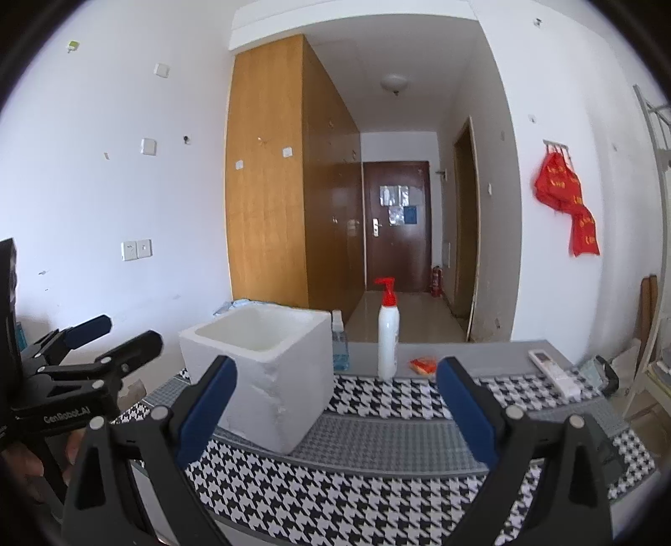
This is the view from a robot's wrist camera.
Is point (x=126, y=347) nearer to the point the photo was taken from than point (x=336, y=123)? yep
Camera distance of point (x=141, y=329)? 992 mm.
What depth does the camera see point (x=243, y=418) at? It's 305 mm away.
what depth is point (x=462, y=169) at Roughly 2373 mm from the viewpoint.
